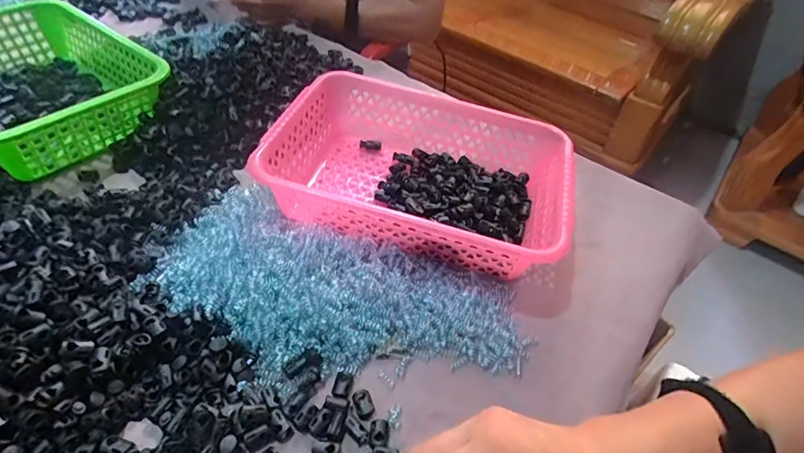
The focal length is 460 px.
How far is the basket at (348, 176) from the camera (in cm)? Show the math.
Edge pixels: (250, 153), (571, 241)
Actual size ≈ 36.5 cm
Size in the image = √((571 - 250)² + (241 - 153)²) = 333 px
Depth = focal length × actual size / size in the image = 460 × 36.5 / 333 = 50.4 cm
